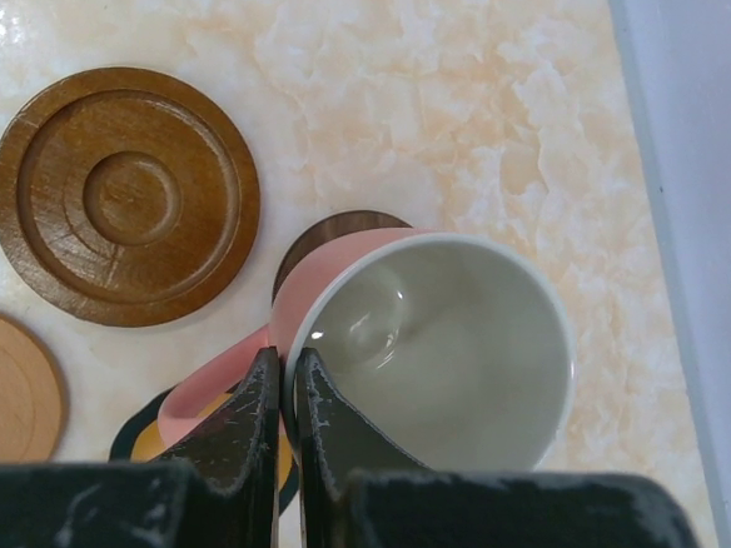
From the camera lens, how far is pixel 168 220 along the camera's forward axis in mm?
229

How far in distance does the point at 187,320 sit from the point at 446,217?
5.54 inches

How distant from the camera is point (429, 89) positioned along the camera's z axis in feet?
0.925

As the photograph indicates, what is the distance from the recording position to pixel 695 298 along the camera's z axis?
0.348 meters

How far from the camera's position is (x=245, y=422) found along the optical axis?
0.298 ft

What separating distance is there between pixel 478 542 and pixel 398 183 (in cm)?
25.3

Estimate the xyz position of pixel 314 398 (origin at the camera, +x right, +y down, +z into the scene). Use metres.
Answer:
(-0.010, 0.024, 0.105)

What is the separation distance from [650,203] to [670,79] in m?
0.069

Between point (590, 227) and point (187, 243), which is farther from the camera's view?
point (590, 227)

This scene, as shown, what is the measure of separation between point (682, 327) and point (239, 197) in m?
0.280

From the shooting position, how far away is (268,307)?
25.3 cm

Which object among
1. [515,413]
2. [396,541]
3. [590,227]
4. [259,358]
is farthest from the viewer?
[590,227]

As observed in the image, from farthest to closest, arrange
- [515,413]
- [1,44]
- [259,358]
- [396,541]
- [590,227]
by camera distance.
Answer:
[590,227] → [1,44] → [515,413] → [259,358] → [396,541]

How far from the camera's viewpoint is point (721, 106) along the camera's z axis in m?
0.306

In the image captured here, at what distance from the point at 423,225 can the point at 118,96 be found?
0.510 feet

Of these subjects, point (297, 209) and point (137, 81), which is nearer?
point (137, 81)

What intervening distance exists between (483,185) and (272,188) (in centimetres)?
11.4

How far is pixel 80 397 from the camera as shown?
22.3 centimetres

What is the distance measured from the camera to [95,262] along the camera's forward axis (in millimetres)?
219

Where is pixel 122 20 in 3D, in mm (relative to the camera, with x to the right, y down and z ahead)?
(-106, -110, 226)

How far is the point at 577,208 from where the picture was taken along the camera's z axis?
1.041 feet

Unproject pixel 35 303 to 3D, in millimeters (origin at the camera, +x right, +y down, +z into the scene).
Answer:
(-140, 12, 216)

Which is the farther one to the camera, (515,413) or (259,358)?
(515,413)
